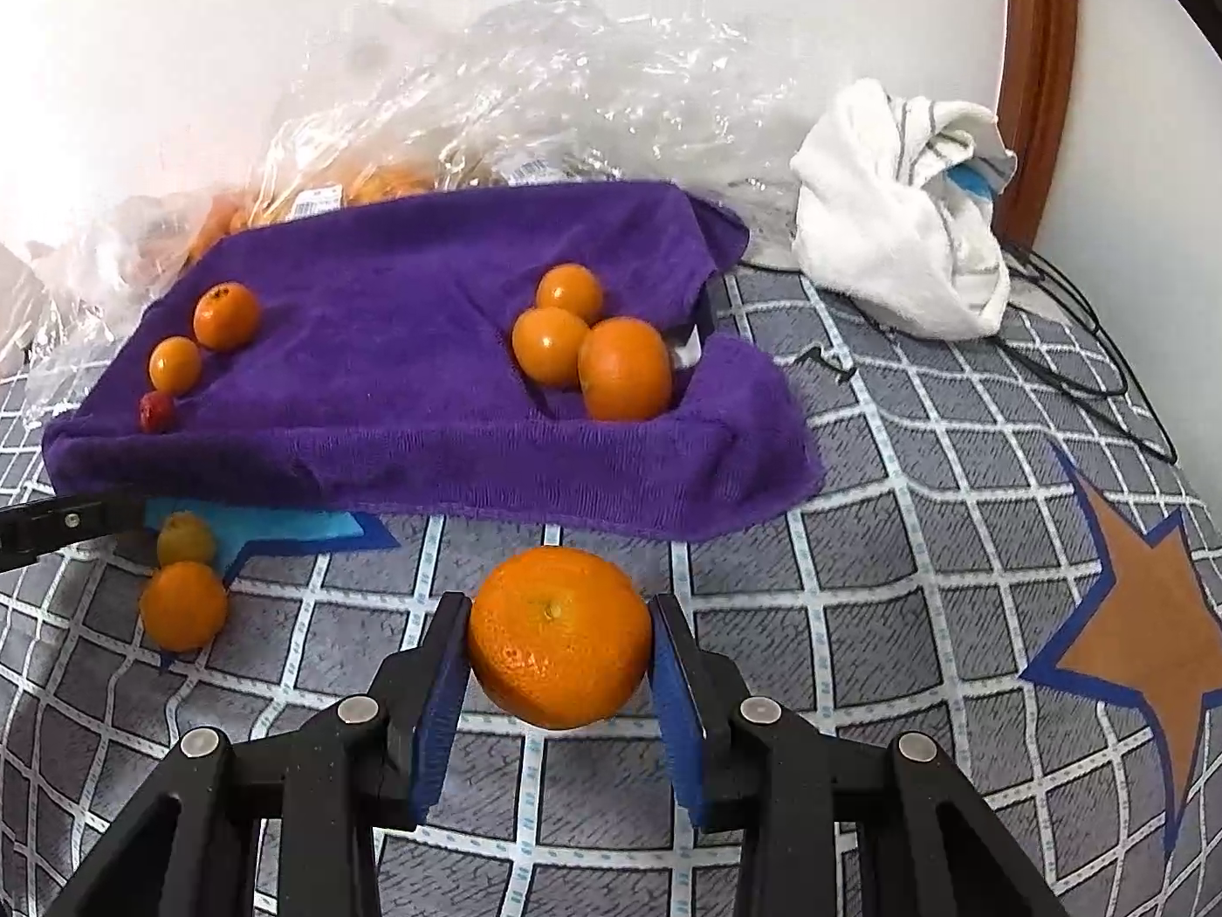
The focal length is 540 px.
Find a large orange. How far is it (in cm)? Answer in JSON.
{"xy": [559, 623], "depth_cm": 10.2}
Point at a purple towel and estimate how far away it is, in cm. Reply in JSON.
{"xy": [381, 391], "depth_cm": 23.1}
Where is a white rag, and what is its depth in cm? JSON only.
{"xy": [895, 213], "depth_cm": 19.9}
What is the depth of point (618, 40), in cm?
29.2
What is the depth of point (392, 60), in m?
0.325
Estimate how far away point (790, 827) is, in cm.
5.2
